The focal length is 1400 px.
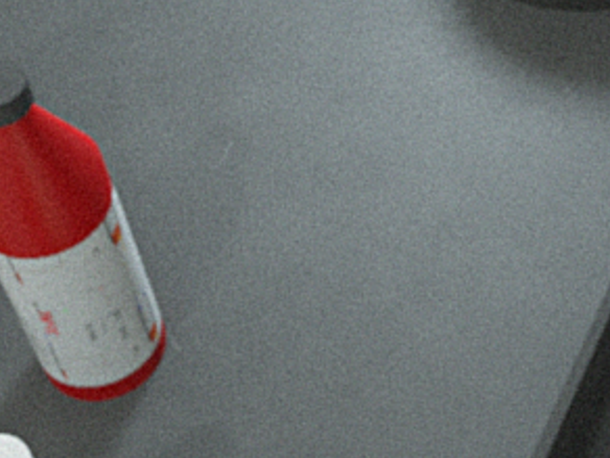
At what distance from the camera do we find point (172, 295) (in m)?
0.82

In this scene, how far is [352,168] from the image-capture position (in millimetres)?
859

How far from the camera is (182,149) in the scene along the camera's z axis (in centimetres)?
88.9

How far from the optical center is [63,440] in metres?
0.76

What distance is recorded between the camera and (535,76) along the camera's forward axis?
88.7cm

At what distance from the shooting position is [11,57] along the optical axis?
0.97 m

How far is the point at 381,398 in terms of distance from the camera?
75.2 cm

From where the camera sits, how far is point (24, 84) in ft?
2.09
